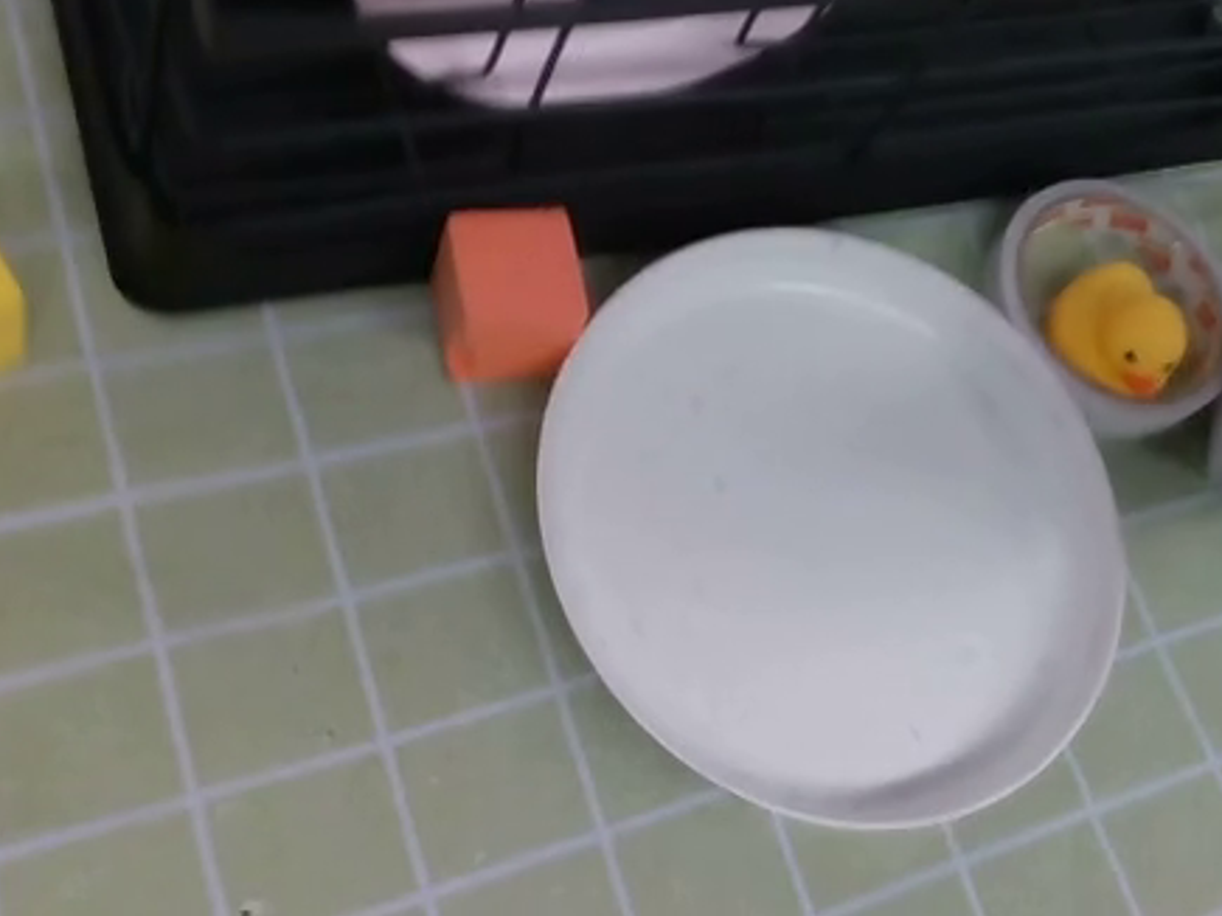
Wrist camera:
Standing equally far from each, which of the yellow duck or the plate at (830, 526) would call for the longer focal length to fill the shot?
a) the plate
b) the yellow duck
=> b
Which side of the image centre has room free of the plate at (830, 526), right or left?
a) right
b) left
=> b
Which would leave more of the scene visible when the robot holds it up to its camera, the plate at (830, 526) or the yellow duck?
a) the yellow duck
b) the plate
=> a
Would a small pan to the left move the yellow duck closer to the edge of the picture?
a) no
b) yes
=> b
Which side of centre, left or right, is the only one the yellow duck is present in?
a) left
b) right
=> b
